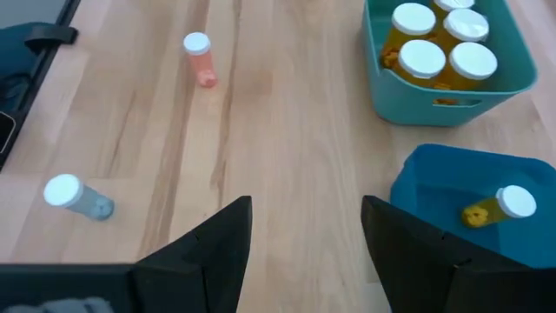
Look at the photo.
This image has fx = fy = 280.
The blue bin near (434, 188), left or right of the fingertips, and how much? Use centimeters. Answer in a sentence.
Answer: The side-to-side move that centers the gripper on the blue bin near (434, 188) is 15.2 cm right.
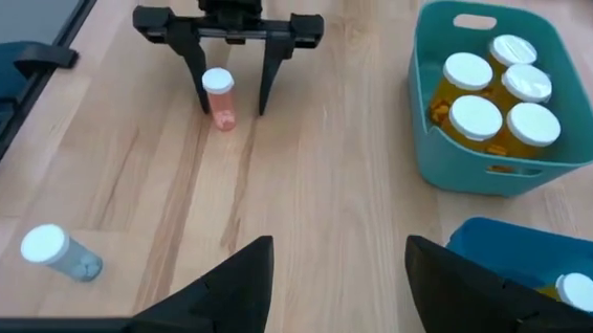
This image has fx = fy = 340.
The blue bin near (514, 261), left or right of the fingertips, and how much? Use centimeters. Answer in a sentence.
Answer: The side-to-side move that centers the gripper on the blue bin near (514, 261) is 16.7 cm right.
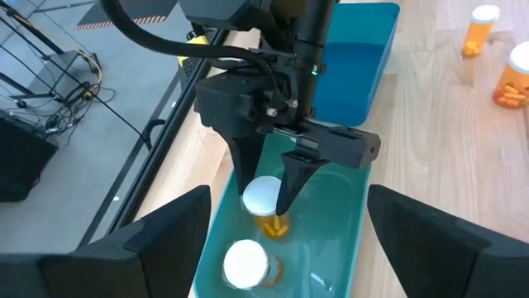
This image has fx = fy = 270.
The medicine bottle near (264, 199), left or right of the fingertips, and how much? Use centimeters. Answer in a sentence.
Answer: The side-to-side move that centers the gripper on the medicine bottle near (264, 199) is 1.2 cm left.
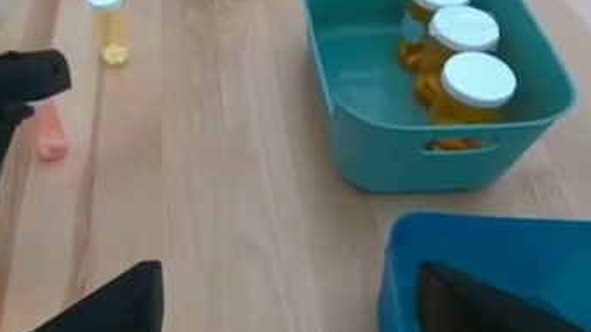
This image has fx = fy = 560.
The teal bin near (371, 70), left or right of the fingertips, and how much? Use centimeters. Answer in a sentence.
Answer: The side-to-side move that centers the gripper on the teal bin near (371, 70) is 10.0 cm right.
